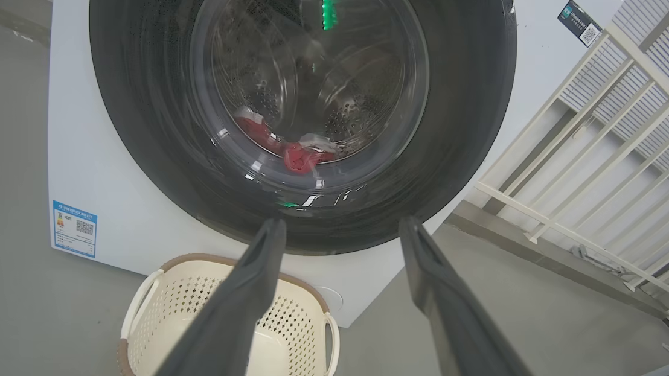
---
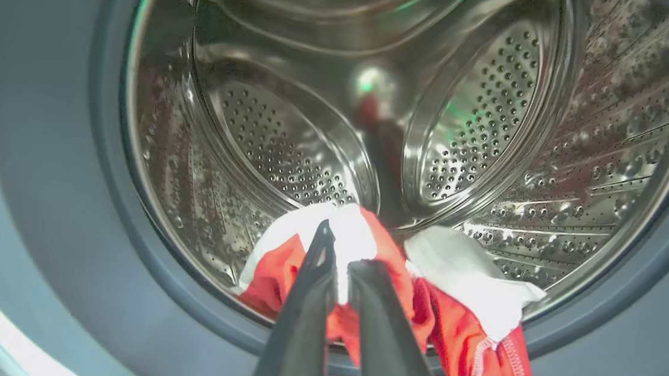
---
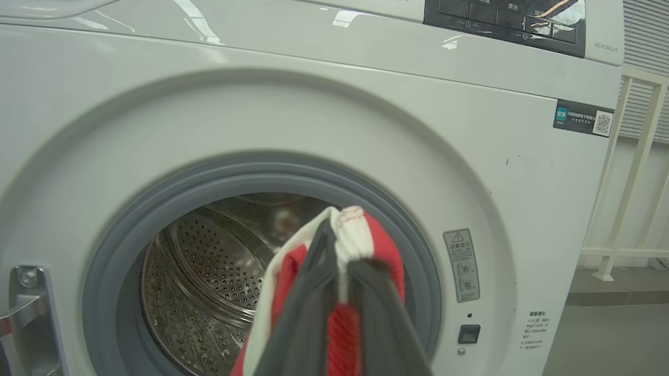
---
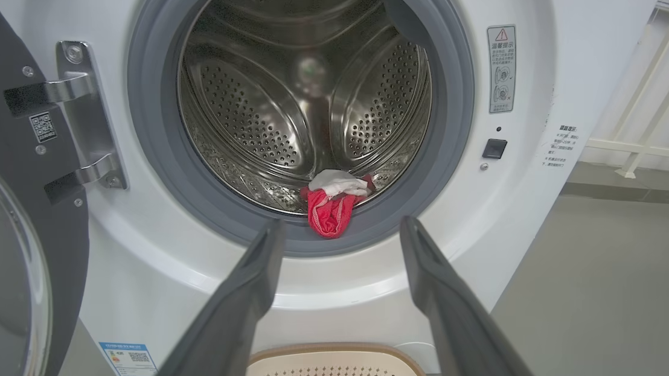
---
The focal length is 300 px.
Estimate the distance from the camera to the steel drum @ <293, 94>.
approximately 65.4 cm
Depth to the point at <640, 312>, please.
approximately 75.4 cm
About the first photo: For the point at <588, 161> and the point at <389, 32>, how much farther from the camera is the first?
approximately 115.7 cm
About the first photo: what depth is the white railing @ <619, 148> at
approximately 147.6 cm
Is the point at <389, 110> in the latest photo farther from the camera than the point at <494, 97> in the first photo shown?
yes
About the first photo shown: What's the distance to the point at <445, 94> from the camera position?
approximately 37.6 cm
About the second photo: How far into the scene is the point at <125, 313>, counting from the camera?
approximately 15.4 cm
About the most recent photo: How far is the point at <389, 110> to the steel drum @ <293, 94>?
approximately 21.2 cm
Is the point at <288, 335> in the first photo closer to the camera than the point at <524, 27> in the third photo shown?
no
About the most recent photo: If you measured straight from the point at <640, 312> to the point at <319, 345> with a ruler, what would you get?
approximately 94.3 cm
